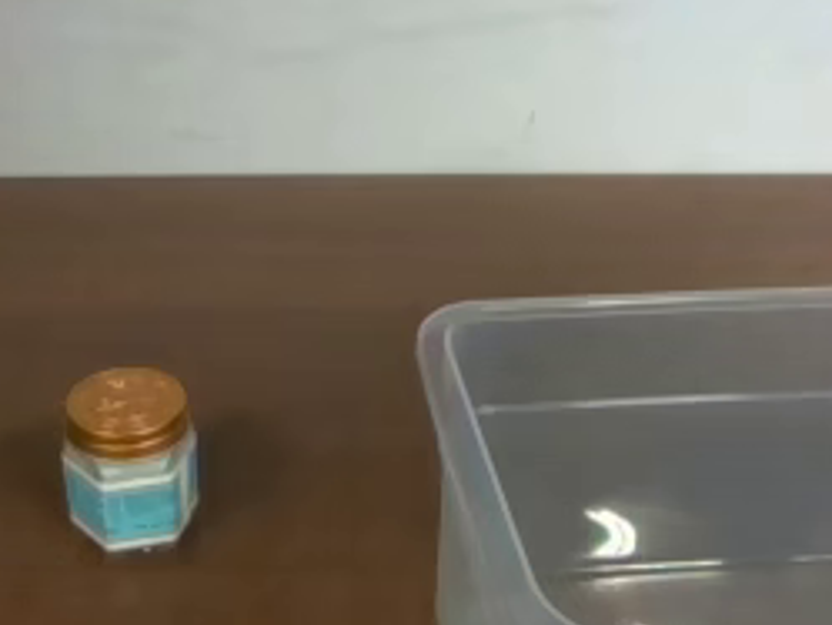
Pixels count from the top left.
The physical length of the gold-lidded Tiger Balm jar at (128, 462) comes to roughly 6 cm.
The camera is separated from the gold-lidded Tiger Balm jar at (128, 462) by 34 cm.
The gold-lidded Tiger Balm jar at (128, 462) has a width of 4 cm.
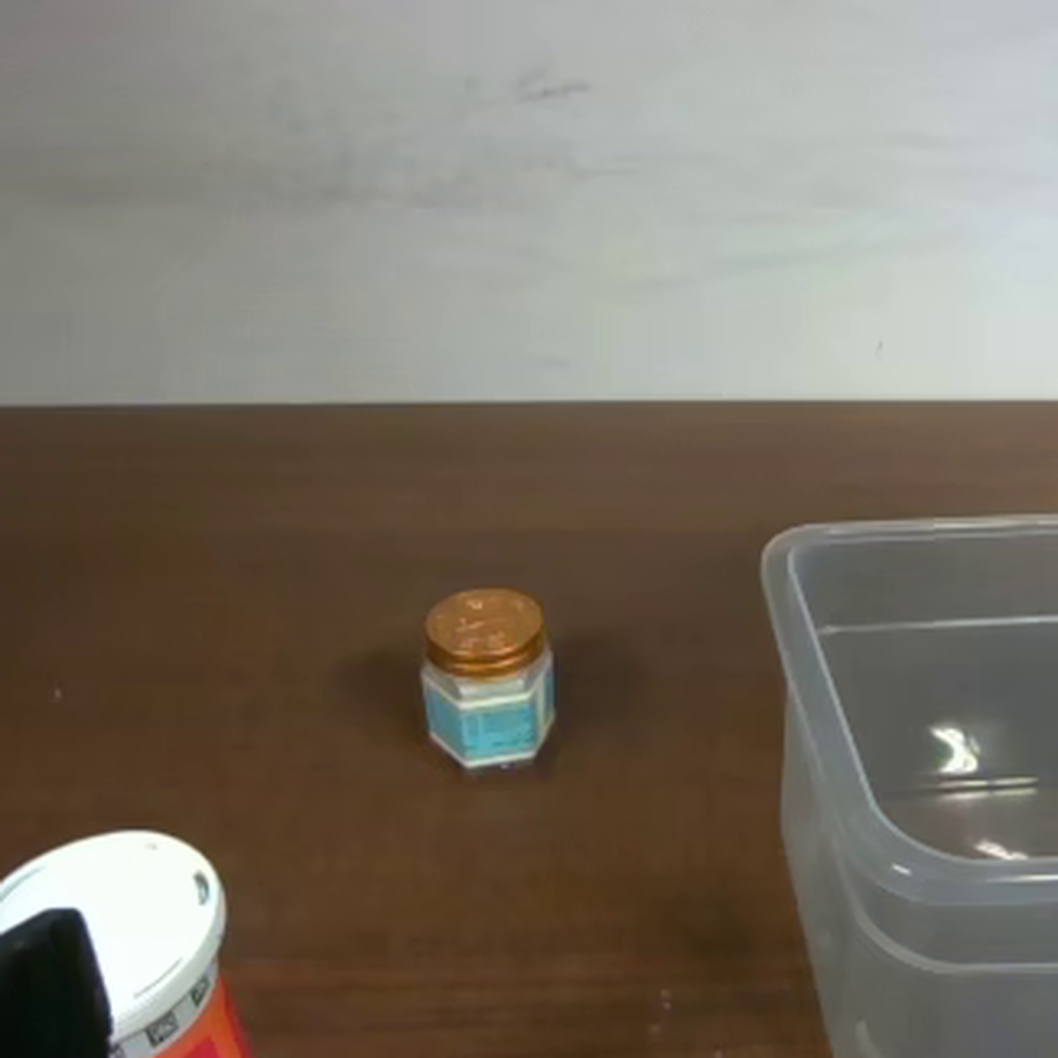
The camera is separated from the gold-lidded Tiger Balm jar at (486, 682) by 34 cm.
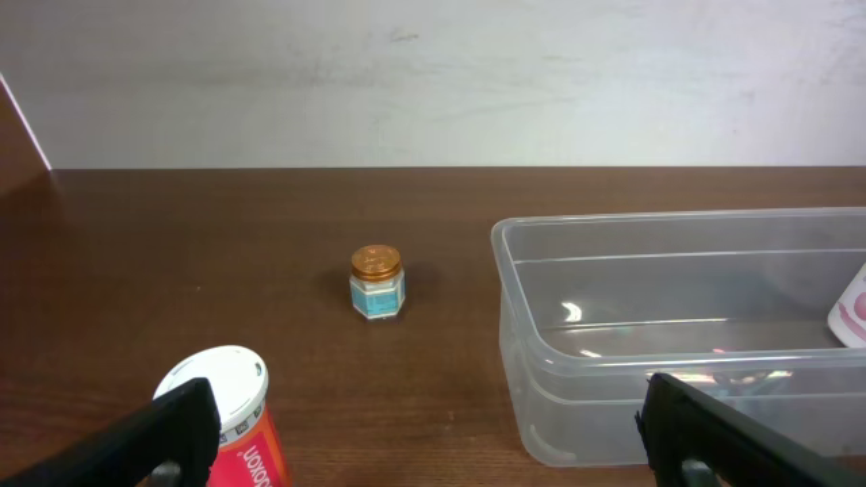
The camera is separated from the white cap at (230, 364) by 16 cm.
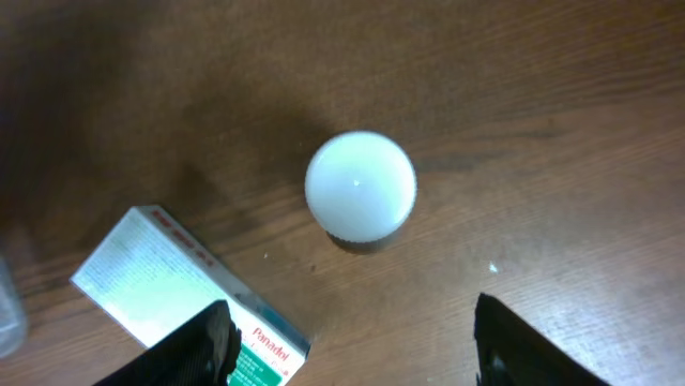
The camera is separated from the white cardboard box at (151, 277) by 18 cm.
